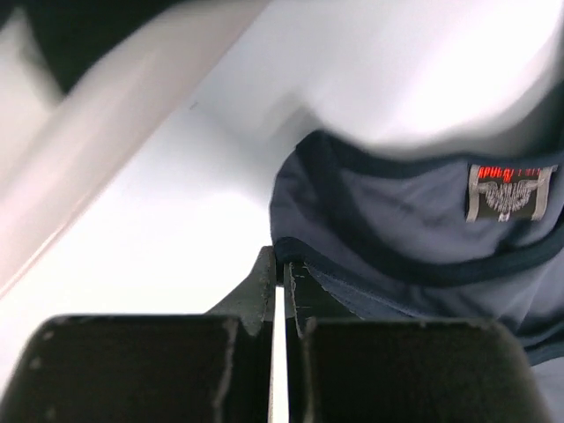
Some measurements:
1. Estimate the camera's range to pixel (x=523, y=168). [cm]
Approx. 19.0 centimetres
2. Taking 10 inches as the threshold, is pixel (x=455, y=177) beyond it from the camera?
No
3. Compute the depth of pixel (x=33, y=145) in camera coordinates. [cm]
Approx. 15.8 centimetres
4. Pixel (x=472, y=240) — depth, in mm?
Approx. 210 millimetres
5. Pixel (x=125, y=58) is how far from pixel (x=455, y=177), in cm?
Approx. 17.6 centimetres
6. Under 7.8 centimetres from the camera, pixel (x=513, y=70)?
No
